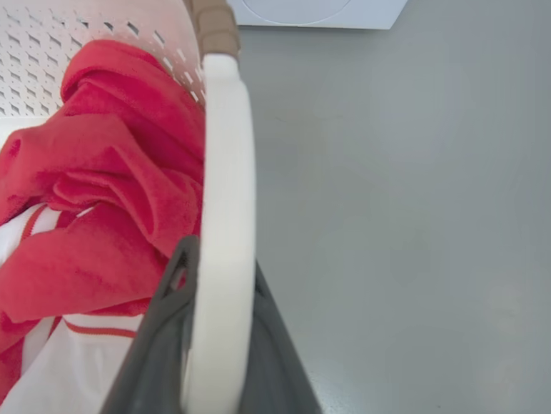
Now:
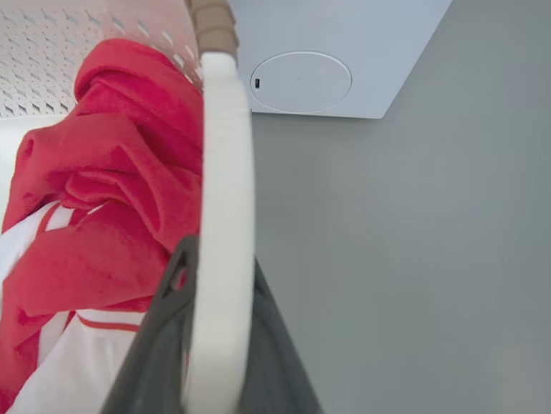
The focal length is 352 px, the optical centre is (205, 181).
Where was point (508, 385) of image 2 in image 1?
[541, 325]
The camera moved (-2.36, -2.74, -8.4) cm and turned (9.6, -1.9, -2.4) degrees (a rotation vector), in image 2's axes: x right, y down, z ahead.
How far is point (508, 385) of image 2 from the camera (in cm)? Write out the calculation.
Same point in image 1: (541, 325)
Lens distortion: too large to triangulate
Depth by eye ≈ 29.5 cm
